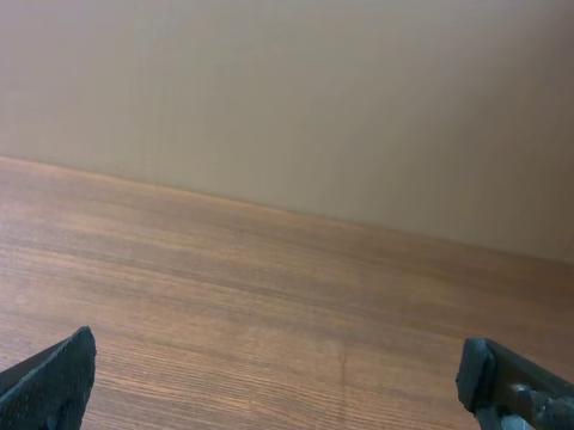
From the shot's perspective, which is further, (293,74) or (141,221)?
(293,74)

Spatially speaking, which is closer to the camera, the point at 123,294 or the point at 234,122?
the point at 123,294

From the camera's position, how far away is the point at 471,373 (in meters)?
0.095

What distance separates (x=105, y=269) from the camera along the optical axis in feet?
1.340

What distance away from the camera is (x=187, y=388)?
0.976ft

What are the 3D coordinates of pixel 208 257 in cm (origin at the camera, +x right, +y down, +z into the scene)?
(-9.4, 5.1, 46.6)

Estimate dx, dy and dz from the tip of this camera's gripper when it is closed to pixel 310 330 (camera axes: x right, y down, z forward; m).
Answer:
(0.024, 0.079, 0.288)

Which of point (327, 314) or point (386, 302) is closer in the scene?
point (327, 314)

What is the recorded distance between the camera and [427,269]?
54.2 cm

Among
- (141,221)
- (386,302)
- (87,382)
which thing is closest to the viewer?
(87,382)

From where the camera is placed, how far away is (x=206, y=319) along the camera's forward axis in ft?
1.212

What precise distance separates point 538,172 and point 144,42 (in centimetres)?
62.4

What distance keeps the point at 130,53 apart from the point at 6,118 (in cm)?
23.6

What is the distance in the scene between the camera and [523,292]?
53.8cm

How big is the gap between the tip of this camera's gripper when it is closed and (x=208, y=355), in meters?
0.259

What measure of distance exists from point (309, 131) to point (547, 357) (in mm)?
411

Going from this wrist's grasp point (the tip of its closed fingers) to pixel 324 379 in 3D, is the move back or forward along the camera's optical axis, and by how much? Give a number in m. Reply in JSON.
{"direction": "forward", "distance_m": 0.236}

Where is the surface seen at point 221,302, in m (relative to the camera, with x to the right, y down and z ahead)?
(-0.066, 0.090, 0.395)

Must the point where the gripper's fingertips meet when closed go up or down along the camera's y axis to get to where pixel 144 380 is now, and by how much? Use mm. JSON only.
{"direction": "down", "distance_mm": 93}

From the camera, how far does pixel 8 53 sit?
56.1 cm

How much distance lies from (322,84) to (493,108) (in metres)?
0.253

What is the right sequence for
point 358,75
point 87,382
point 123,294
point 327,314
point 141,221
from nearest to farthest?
point 87,382, point 123,294, point 327,314, point 141,221, point 358,75

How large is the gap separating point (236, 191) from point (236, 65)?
0.639 feet

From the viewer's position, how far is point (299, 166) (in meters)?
0.613

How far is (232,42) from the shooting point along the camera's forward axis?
1.780 feet

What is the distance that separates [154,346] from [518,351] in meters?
0.372

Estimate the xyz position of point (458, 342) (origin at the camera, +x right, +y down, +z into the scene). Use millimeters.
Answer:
(181, 134, 409)
